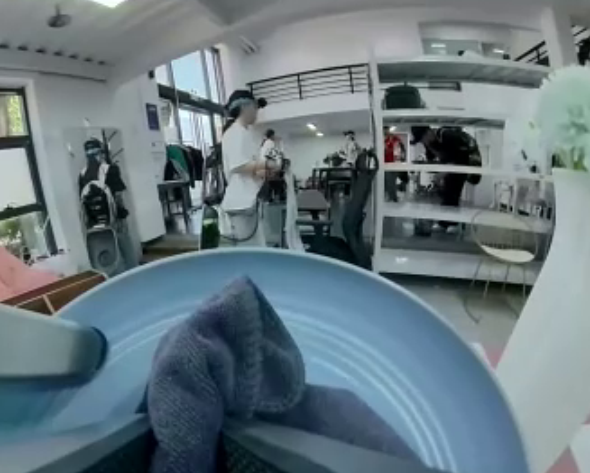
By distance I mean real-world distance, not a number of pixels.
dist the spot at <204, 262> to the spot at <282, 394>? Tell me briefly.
~7.3 cm

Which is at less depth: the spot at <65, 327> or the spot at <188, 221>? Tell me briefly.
The spot at <65, 327> is in front.

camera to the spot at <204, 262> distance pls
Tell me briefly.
I'd estimate 13.2 cm.

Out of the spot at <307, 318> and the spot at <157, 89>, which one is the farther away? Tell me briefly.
The spot at <157, 89> is farther.

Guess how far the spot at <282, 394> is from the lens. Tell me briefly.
I'd estimate 10.0 cm.

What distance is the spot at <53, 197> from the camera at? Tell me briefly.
Maybe 228.8 cm.

